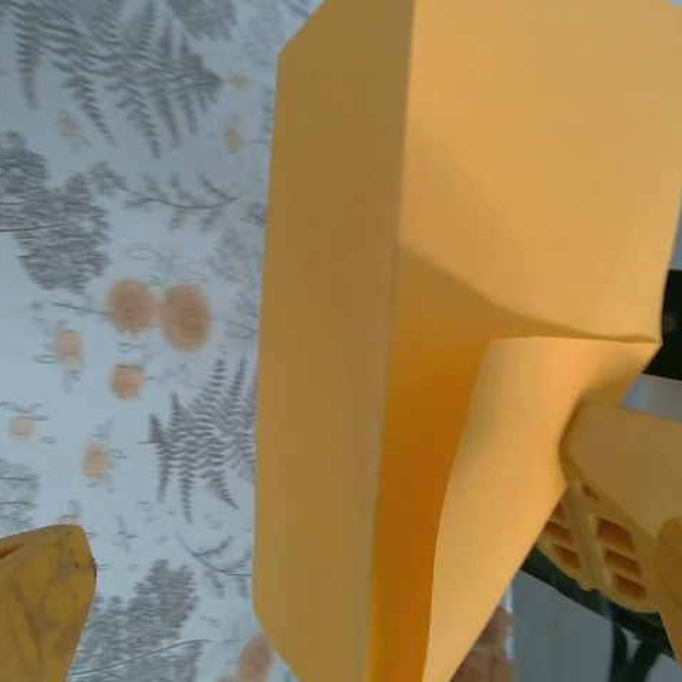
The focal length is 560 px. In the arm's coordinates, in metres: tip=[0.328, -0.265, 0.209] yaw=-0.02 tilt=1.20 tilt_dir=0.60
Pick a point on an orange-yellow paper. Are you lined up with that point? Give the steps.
Orange-yellow paper: at (480, 159)
Going straight down, the gripper lands: left of the image
Error right in the image: about 0.018 m
Error up in the image: about 0.071 m
Image right, in the arm's axes = (cos(yaw), sin(yaw)) = (cos(-0.02), sin(-0.02)) = (1.000, -0.020)
Image up, in the arm's axes = (-sin(yaw), cos(yaw)) = (0.020, 1.000)
Move = error right * image right + error up * image up = 0.018 * (1.000, -0.020) + 0.071 * (0.020, 1.000) = (0.019, 0.071) m
New position = tip + move = (0.328, -0.265) + (0.019, 0.071) = (0.347, -0.194) m
Distance to move = sqrt(0.019^2 + 0.071^2) = 0.073 m
Lined up (within 0.02 m)? 0.073 >= 0.02, so no
